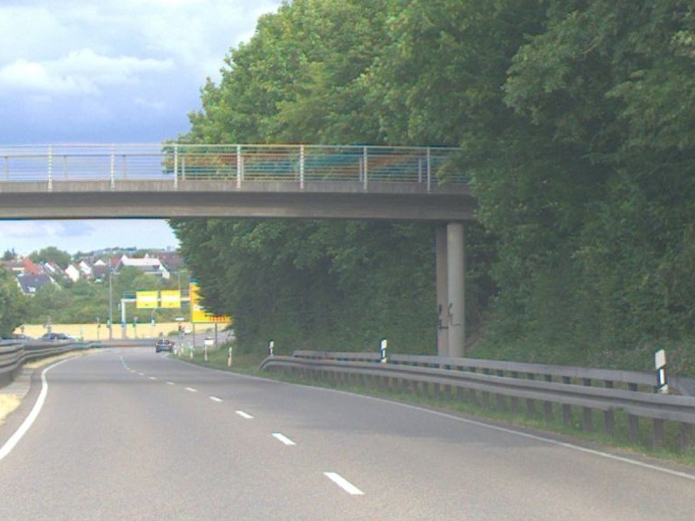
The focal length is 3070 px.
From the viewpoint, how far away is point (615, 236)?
67.1m

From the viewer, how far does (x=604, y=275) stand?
73028 mm

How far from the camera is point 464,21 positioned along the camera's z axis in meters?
66.3

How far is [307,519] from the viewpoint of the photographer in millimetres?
23355

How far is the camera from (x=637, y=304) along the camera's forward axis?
218 feet

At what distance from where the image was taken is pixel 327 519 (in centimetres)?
2329

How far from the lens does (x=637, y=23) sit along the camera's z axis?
47.6 meters

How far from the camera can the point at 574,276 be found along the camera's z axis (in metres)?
77.3

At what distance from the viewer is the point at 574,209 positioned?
256ft
